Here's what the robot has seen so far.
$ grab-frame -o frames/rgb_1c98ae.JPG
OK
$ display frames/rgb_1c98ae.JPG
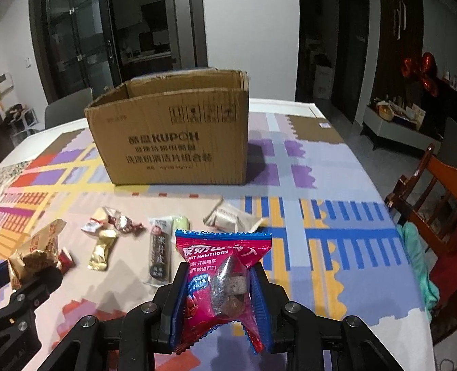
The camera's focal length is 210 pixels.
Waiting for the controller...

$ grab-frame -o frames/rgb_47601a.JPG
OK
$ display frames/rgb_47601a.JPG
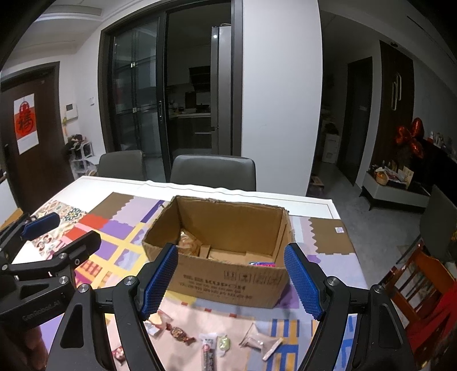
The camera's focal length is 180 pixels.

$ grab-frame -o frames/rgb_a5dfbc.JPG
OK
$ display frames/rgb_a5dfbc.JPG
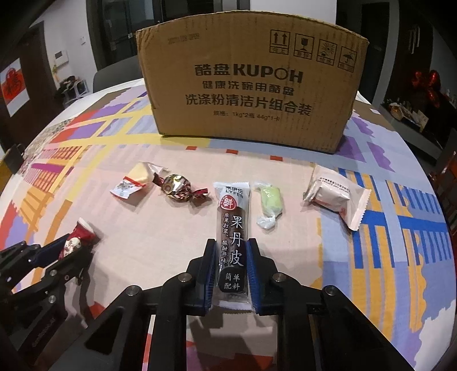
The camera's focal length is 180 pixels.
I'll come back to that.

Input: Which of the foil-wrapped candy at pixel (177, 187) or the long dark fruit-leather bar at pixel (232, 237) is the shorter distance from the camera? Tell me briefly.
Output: The long dark fruit-leather bar, it seems.
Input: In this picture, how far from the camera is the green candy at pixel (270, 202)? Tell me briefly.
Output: 0.142 metres.
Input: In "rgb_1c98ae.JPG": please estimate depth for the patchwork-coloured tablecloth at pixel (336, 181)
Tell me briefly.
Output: Around 0.332 metres.
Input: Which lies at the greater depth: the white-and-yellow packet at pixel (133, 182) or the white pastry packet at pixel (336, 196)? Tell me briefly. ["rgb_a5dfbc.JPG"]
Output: The white-and-yellow packet is further away.
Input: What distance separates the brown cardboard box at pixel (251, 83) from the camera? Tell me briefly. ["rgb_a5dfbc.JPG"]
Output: It's 0.143 metres away.
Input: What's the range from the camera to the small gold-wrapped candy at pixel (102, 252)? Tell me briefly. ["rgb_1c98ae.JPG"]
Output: Somewhere near 0.225 metres.
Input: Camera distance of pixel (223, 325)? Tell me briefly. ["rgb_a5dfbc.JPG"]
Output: Approximately 0.094 metres.
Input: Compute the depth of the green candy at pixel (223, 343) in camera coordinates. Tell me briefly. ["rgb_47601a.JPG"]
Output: It's 0.211 metres away.
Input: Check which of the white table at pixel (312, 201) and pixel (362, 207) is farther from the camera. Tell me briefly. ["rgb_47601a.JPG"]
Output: Pixel (362, 207) is farther.
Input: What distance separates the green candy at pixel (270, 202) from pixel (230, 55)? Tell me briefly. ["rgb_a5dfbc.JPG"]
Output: Approximately 0.139 metres.
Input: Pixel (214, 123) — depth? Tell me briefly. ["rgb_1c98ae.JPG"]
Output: I'd say 0.254 metres.
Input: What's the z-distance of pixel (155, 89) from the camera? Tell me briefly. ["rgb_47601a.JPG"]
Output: 1.399 metres.
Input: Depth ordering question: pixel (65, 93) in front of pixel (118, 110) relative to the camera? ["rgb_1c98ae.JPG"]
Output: no
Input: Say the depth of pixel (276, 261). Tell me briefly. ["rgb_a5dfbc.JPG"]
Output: 0.121 metres, roughly.
